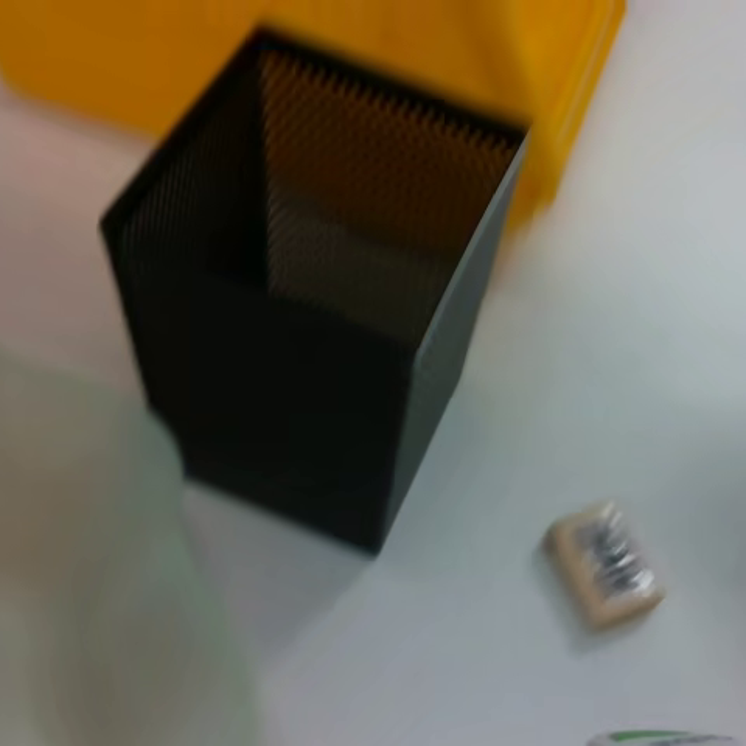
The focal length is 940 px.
**Grasp planning: width of the eraser located at (608,564)? Write numbers in words.**
one inch

**whats closer to the camera the eraser located at (608,564) or the pen holder located at (303,344)**
the pen holder

**Quick check: how far is the eraser located at (608,564) from the pen holder located at (303,344)? Write numbers in words.**
five inches

